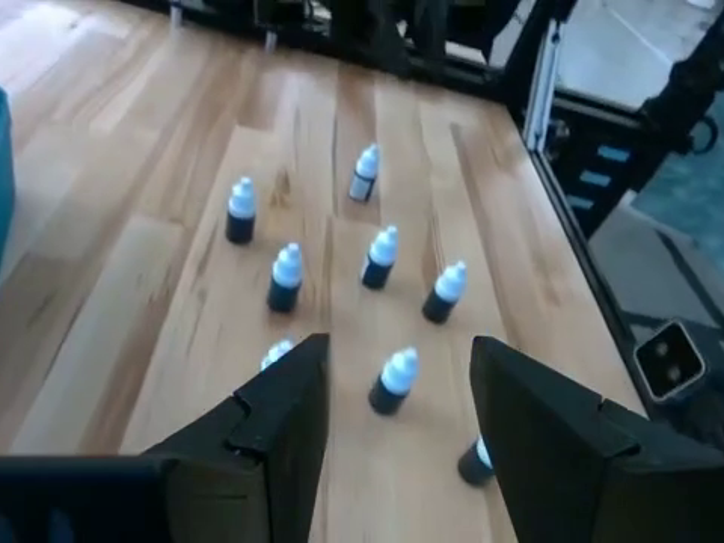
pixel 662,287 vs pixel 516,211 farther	pixel 662,287
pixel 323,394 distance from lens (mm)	90
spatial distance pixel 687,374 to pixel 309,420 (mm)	315
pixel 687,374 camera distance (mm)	307
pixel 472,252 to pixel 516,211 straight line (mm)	96
